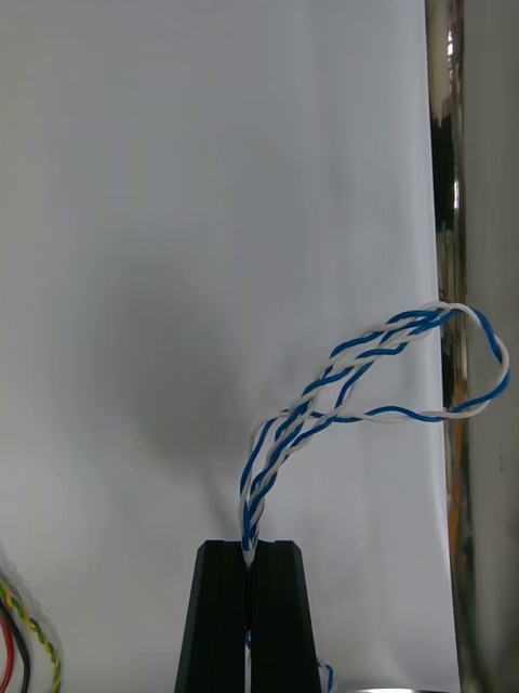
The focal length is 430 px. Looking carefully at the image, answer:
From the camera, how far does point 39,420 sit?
0.372 feet

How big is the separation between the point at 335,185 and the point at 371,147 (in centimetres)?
1.2

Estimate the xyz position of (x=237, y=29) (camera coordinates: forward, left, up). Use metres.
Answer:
(0.089, 0.003, 0.067)

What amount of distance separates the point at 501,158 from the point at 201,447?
0.326ft

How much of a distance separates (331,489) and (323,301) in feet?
0.188

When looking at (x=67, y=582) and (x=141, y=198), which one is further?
(x=67, y=582)

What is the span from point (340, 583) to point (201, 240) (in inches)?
4.55

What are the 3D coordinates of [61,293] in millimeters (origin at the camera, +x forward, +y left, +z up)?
(104, 46, 13)

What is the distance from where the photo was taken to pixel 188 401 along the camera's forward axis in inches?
4.51

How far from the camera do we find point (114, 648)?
0.139 meters

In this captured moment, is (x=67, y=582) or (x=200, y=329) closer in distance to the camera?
(x=200, y=329)

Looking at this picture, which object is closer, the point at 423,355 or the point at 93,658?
the point at 423,355

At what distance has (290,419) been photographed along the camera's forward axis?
0.118m

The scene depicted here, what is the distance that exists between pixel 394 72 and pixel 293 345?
0.067 m

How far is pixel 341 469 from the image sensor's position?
0.410 ft

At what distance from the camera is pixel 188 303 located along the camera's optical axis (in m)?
0.107

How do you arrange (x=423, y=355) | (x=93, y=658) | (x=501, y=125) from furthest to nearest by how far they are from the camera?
1. (x=93, y=658)
2. (x=423, y=355)
3. (x=501, y=125)

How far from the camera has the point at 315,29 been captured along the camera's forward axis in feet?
0.297

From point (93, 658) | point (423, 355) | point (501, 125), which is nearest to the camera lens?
point (501, 125)

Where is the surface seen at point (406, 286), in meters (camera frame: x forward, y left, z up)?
(0.109, -0.040, 0.015)

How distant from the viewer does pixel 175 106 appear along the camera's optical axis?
9.3 centimetres

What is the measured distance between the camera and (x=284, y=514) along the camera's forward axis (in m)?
0.128

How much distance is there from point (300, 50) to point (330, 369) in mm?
75
